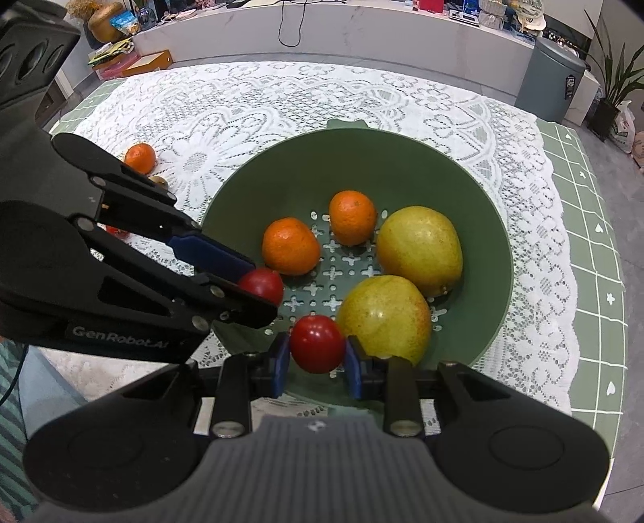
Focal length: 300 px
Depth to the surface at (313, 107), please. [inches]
14.6 in.
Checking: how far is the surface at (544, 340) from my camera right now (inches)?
8.2 in.
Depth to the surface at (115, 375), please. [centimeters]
22.0 cm.
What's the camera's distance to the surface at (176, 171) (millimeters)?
329 mm.
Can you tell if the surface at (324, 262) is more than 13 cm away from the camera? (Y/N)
Y.
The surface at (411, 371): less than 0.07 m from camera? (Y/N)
N.
